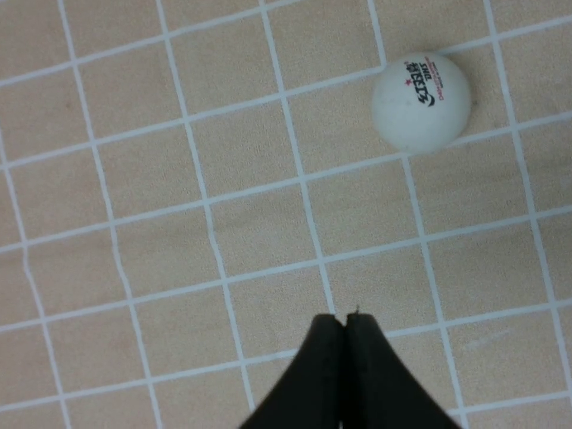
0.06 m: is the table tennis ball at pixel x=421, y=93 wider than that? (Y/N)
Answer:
N
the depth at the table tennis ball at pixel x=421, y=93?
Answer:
199 mm
